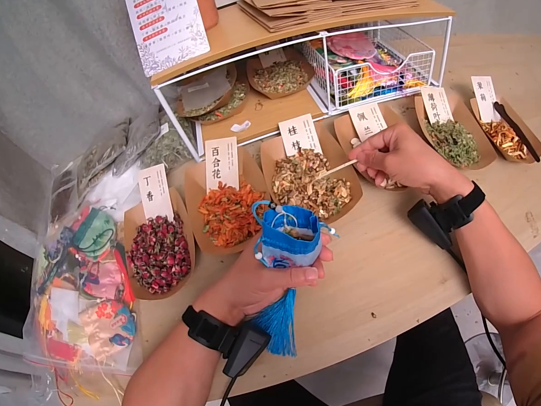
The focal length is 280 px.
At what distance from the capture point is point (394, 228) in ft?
1.185

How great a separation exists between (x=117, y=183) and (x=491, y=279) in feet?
2.042

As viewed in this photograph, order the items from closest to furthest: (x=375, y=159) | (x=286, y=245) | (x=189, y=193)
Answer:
(x=286, y=245)
(x=375, y=159)
(x=189, y=193)

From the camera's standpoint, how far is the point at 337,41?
0.482 meters

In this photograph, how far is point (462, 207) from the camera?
26.0cm

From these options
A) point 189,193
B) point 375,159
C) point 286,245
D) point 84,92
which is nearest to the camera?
point 286,245

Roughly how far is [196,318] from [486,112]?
1.976 feet

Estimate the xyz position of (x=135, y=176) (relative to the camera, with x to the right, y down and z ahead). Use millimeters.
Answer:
(-264, -51, 501)

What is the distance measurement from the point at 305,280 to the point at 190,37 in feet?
1.139

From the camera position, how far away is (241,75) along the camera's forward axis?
0.563m

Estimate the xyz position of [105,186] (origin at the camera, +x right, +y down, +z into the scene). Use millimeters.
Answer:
(-338, -34, 497)

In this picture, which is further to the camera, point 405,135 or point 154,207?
point 154,207

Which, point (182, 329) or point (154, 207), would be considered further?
point (154, 207)

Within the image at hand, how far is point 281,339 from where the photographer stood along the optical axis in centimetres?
31.9

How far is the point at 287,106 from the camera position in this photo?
0.487 metres

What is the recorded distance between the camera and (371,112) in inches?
17.20

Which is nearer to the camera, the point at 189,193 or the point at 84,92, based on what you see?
the point at 189,193

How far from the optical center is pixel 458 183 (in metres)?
0.258

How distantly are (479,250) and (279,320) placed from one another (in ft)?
0.847

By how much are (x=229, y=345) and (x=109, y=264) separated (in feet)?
0.836

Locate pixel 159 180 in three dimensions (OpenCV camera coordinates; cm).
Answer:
(-18.2, -3.7, 43.4)

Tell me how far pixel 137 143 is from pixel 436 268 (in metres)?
0.534

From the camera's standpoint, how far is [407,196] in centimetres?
37.6
